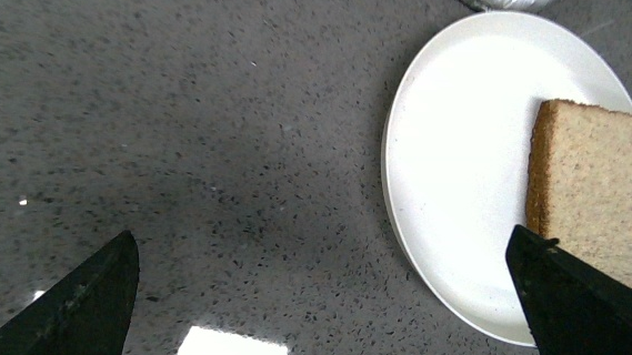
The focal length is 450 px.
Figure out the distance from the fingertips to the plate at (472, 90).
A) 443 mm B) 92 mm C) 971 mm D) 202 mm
D) 202 mm
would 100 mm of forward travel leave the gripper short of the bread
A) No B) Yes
B) Yes
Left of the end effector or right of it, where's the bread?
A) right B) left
A) right
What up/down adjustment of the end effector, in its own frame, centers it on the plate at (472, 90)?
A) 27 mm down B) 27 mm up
A) 27 mm down
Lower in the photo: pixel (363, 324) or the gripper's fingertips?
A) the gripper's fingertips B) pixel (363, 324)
B) pixel (363, 324)
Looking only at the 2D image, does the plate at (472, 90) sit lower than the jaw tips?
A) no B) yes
A) no
